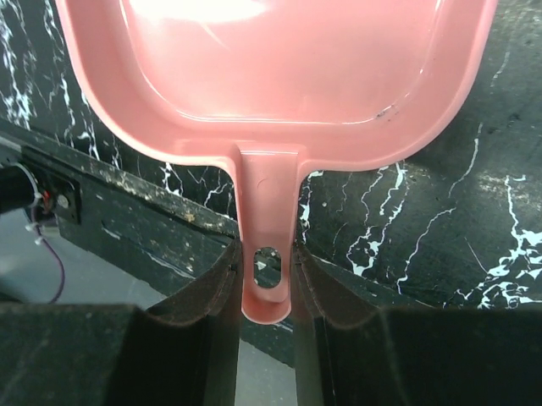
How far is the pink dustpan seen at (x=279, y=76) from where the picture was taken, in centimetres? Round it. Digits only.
14

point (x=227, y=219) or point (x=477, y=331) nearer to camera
point (x=477, y=331)

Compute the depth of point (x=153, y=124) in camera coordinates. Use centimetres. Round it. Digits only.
14

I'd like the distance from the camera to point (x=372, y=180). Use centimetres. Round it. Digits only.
26

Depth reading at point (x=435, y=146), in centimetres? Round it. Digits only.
23

